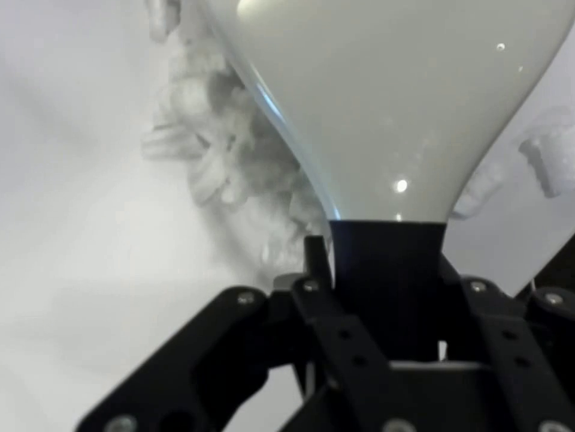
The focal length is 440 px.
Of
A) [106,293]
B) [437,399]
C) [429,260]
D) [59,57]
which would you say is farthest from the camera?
[106,293]

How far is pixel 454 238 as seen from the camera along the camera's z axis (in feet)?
0.755

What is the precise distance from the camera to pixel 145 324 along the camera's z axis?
0.792 feet

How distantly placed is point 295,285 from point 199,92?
113mm

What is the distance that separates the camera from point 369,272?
0.450ft

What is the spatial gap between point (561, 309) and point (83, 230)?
0.702 feet

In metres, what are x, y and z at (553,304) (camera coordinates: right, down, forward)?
(0.070, 0.023, 0.116)

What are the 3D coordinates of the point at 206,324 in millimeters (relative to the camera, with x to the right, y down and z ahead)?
(-20, 27, 107)

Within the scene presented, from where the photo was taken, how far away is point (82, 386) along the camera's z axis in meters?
0.253

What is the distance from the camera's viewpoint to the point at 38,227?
0.231 metres

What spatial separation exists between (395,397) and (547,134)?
0.632 feet

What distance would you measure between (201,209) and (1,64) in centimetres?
11.8

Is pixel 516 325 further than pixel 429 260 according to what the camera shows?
No

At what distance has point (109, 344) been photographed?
0.805ft

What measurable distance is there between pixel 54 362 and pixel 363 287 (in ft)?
0.664

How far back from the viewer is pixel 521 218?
0.747 ft

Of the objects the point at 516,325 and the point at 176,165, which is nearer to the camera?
the point at 516,325

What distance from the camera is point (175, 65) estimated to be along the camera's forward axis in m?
0.210

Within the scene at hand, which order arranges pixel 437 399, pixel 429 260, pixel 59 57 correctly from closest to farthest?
pixel 437 399 < pixel 429 260 < pixel 59 57

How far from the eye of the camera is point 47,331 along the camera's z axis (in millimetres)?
245

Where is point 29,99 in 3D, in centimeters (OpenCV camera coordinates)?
(-12.7, -5.7, 21.7)

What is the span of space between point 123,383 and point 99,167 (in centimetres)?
16.1

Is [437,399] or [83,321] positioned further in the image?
[83,321]
